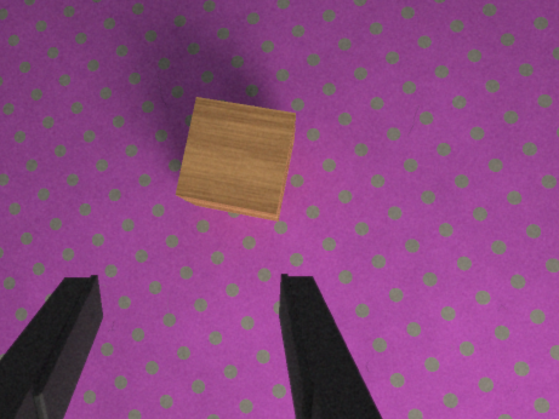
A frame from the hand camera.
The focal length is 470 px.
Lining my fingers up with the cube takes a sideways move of 0.014 m to the right.
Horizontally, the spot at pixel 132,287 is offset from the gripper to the left.
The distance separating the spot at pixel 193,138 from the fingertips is 0.120 m.
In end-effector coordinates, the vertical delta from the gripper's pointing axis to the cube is 0.002 m up.
